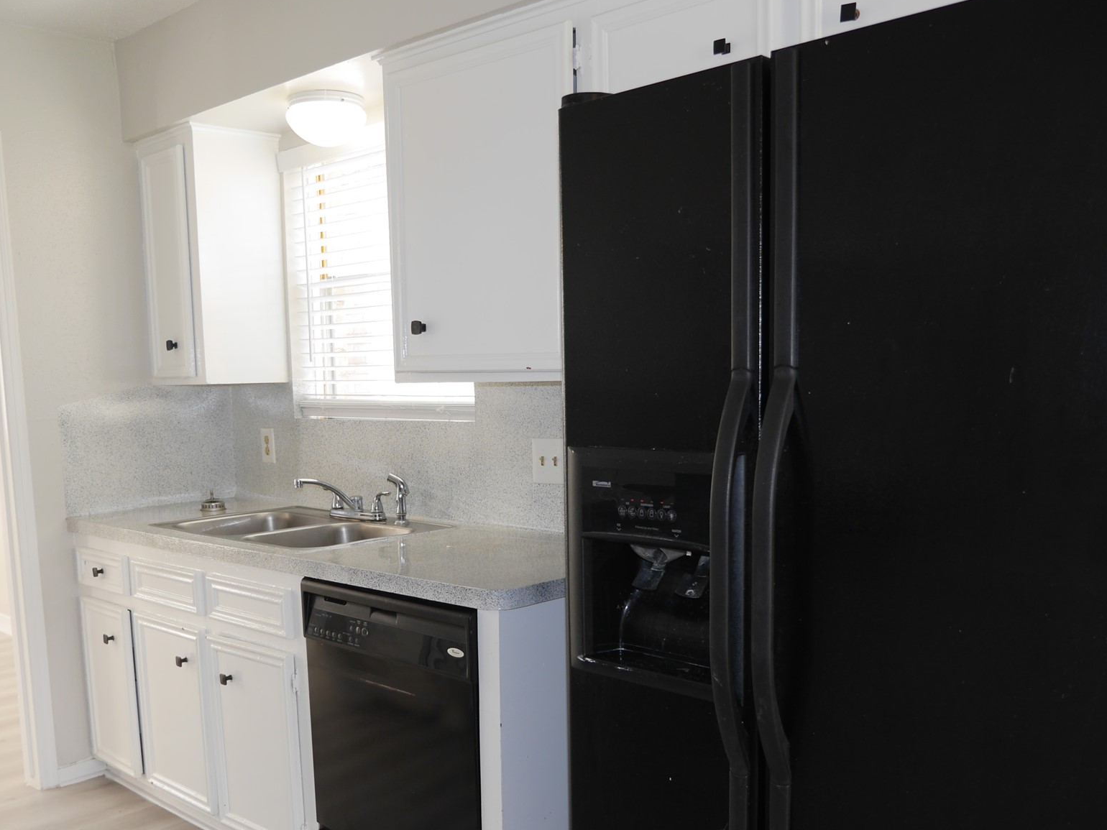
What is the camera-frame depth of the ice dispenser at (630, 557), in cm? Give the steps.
Edges: (639, 449), (639, 681)
True span across the view ≈ 38.8 cm
Span in the image = 681 - 449 = 232 px
Focal length ≈ 1020 px
Depth = focal length × true span / span in the image = 1020 × 38.8 / 232 = 170.6 cm
